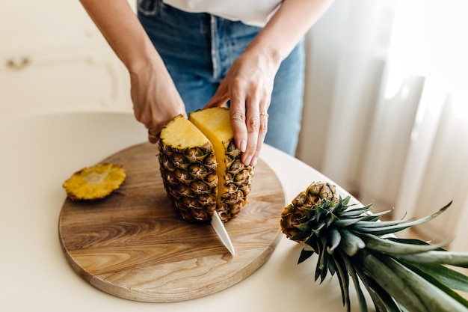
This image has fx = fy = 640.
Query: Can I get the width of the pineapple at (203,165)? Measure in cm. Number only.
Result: 10.4
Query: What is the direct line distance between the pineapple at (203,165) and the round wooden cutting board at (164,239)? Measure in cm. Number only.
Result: 11.1
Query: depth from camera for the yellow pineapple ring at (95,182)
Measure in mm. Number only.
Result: 918
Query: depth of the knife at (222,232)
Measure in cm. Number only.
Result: 81.7
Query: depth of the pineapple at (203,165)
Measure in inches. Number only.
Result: 31.9
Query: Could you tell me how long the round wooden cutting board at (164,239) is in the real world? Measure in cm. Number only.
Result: 28.5
